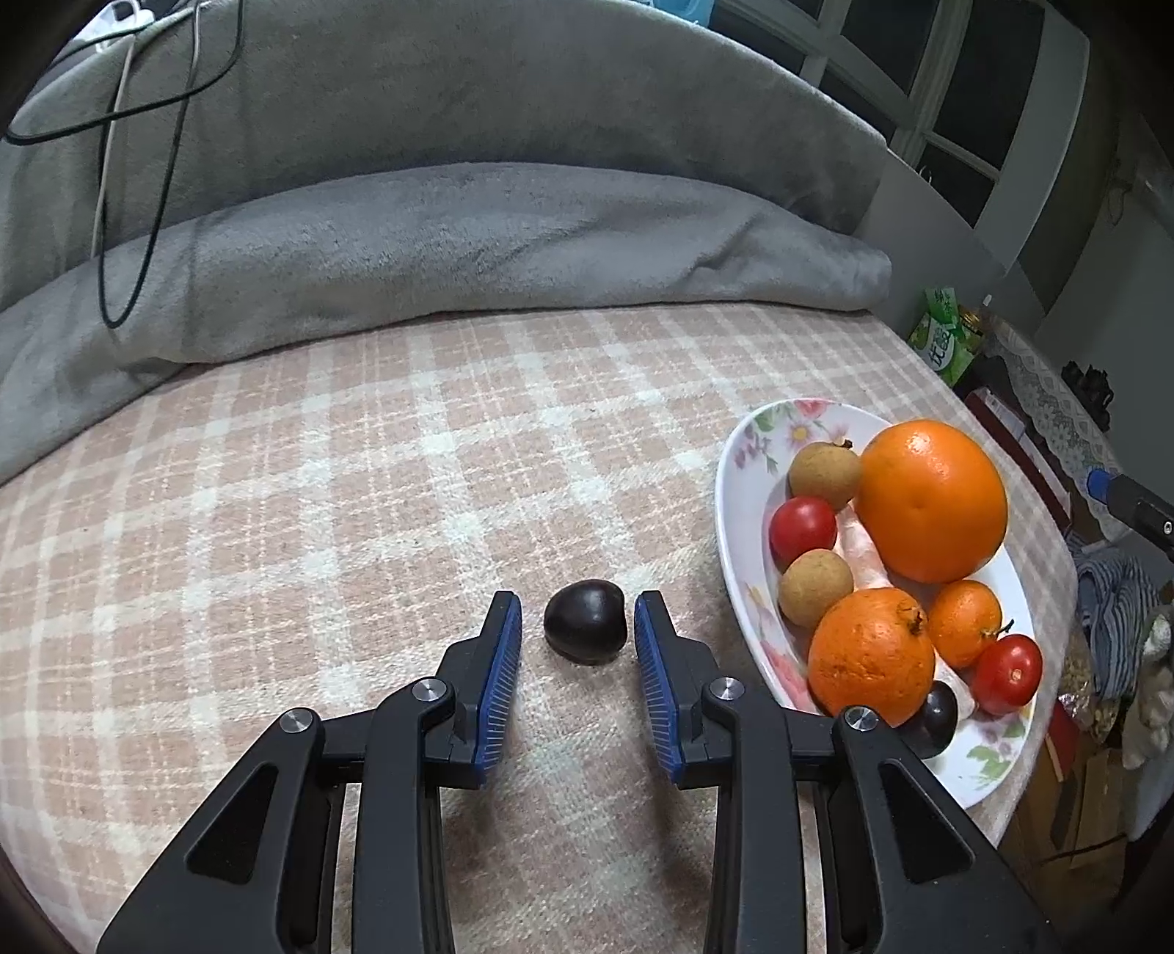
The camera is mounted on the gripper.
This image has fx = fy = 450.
What width must the gripper clear to close on the dark plum at [585, 621]?
0.023 meters
Compare the depth of the flowered plate at [740, 469] and the dark plum at [585, 621]. Which is farther?
the flowered plate
I want to know how far the checked bed cover at [329, 477] is from the camera.
0.145 meters
